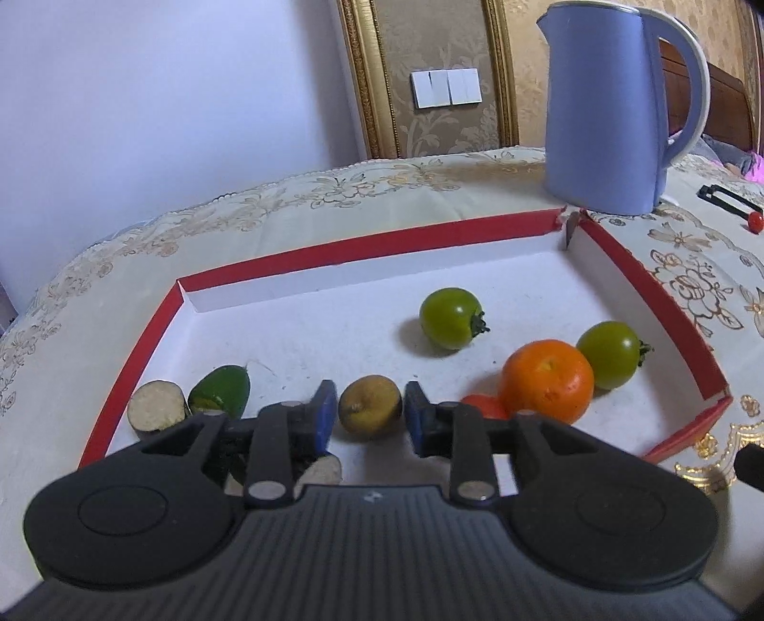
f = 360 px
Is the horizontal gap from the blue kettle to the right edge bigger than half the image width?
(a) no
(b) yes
(a) no

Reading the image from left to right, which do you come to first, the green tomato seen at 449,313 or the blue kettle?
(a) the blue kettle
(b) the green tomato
(b) the green tomato

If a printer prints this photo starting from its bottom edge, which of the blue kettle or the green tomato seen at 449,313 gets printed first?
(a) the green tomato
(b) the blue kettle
(a) the green tomato

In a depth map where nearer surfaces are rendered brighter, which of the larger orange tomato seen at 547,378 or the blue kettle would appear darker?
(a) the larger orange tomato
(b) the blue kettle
(b) the blue kettle

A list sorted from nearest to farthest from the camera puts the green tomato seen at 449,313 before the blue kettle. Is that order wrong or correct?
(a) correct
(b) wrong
(a) correct

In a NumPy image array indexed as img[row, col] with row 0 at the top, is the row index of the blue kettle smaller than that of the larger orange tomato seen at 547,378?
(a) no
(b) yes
(b) yes

